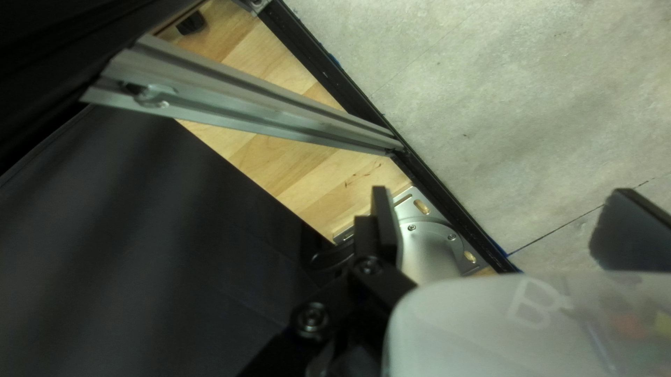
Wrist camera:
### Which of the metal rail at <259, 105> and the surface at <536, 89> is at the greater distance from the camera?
The surface at <536, 89>

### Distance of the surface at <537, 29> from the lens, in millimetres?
333 millimetres

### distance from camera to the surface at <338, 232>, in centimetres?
47.7 centimetres

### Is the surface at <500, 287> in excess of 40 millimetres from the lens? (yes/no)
Yes

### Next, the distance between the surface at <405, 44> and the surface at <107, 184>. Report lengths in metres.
0.335 metres

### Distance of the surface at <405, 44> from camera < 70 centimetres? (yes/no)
Yes

